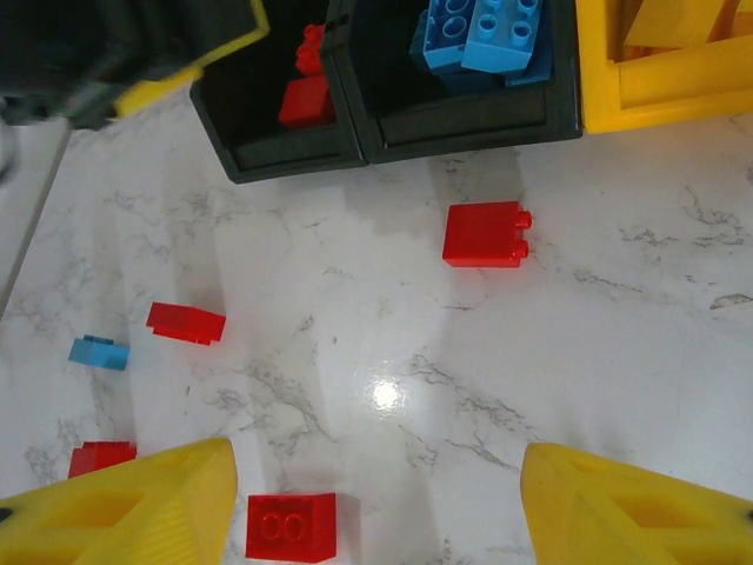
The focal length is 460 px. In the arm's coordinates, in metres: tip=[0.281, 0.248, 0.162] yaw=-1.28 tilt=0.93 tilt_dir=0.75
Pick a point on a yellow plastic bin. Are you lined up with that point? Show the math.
Yellow plastic bin: pixel (701, 81)
Spot straight below the gripper: (543, 467)
Error right in the image ≈ 0.090 m
Error up in the image ≈ 0.146 m
Image right, in the arm's axes = (cos(yaw), sin(yaw)) = (cos(-1.28), sin(-1.28)) = (0.287, -0.958)
Image up, in the arm's axes = (-sin(yaw), cos(yaw)) = (0.958, 0.287)
Move = error right × image right + error up × image up = 0.090 × (0.287, -0.958) + 0.146 × (0.958, 0.287) = (0.166, -0.044) m
New position = tip + move = (0.281, 0.248) + (0.166, -0.044) = (0.447, 0.204) m
Distance to move = √(0.166² + (-0.044)²) = 0.172 m
Lined up (within 0.02 m)? 0.172 ≥ 0.02, so no
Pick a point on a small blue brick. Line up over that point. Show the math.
Small blue brick: pixel (448, 20)
Spot straight below the gripper: (543, 467)
Error right in the image ≈ -0.009 m
Error up in the image ≈ 0.226 m
Image right, in the arm's axes = (cos(yaw), sin(yaw)) = (cos(-1.28), sin(-1.28)) = (0.287, -0.958)
Image up, in the arm's axes = (-sin(yaw), cos(yaw)) = (0.958, 0.287)
Move = error right × image right + error up × image up = -0.009 × (0.287, -0.958) + 0.226 × (0.958, 0.287) = (0.214, 0.073) m
New position = tip + move = (0.281, 0.248) + (0.214, 0.073) = (0.495, 0.321) m
Distance to move = √(0.214² + 0.073²) = 0.226 m
Lined up before moving (within 0.02 m)? 0.226 ≥ 0.02, so no
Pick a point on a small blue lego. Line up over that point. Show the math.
Small blue lego: pixel (95, 352)
Spot straight below the gripper: (543, 467)
Error right in the image ≈ -0.334 m
Error up in the image ≈ 0.085 m
Image right, in the arm's axes = (cos(yaw), sin(yaw)) = (cos(-1.28), sin(-1.28)) = (0.287, -0.958)
Image up, in the arm's axes = (-sin(yaw), cos(yaw)) = (0.958, 0.287)
Move = error right × image right + error up × image up = -0.334 × (0.287, -0.958) + 0.085 × (0.958, 0.287) = (-0.014, 0.344) m
New position = tip + move = (0.281, 0.248) + (-0.014, 0.344) = (0.267, 0.592) m
Distance to move = √((-0.014)² + 0.344²) = 0.344 m
Lined up before moving (within 0.02 m)? 0.344 ≥ 0.02, so no
